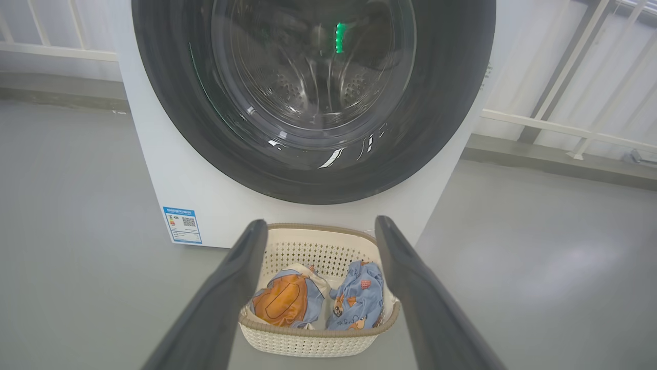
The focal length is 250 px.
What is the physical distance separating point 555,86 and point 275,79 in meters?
1.62

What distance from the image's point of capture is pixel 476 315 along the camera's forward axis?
60.4 cm

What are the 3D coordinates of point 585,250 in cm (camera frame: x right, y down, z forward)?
(93.6, 18.2, 88.6)

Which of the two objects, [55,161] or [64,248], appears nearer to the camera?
[64,248]

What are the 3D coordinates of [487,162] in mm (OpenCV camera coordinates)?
(887, -213, 1394)

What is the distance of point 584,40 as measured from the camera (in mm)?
1157

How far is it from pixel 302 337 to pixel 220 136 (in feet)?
1.15

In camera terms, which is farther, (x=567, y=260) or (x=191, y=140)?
(x=567, y=260)

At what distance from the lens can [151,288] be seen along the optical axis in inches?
21.20

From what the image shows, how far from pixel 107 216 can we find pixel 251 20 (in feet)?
2.16

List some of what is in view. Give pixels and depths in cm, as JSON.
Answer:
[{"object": "basket", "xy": [318, 332], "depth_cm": 37.8}, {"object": "white railing", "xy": [564, 128], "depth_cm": 141.3}]

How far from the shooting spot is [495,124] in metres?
1.54

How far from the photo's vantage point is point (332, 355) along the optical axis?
457mm

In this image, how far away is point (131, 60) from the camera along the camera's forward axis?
1.223ft

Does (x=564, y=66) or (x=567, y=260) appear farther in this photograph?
(x=564, y=66)

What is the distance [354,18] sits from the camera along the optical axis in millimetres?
369

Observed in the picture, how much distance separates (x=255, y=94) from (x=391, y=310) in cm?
44.4

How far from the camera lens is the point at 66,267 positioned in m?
0.54
